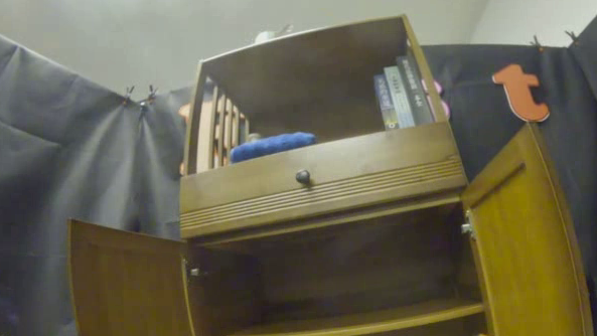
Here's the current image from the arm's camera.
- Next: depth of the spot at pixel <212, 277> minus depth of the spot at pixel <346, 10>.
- My estimate is -1608 millimeters.
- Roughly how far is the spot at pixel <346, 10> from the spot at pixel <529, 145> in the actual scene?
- Roughly 2479 millimeters.
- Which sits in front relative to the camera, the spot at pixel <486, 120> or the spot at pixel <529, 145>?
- The spot at pixel <529, 145> is closer to the camera.
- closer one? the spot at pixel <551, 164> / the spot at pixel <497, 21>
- Looks like the spot at pixel <551, 164>.
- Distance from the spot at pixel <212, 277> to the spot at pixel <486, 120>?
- Estimated: 1009 millimeters.
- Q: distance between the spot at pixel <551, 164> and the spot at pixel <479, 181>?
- Best guess: 188 millimeters.
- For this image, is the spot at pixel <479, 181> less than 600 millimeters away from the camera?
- yep
